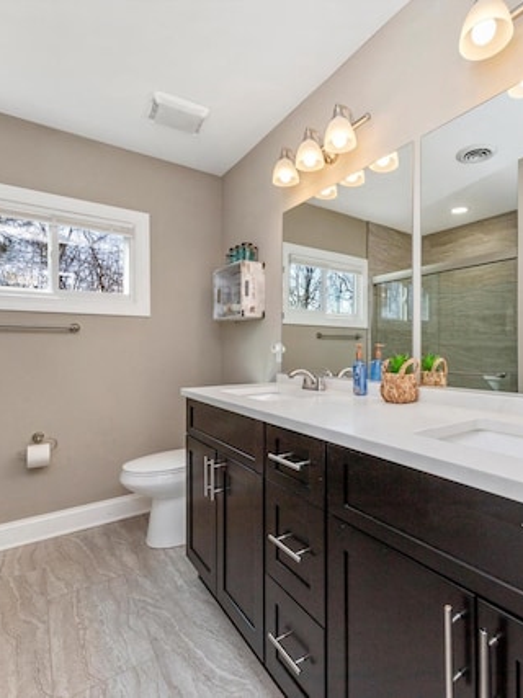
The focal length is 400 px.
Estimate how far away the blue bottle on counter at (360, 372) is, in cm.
172.1
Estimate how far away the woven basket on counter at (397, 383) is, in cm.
148.0
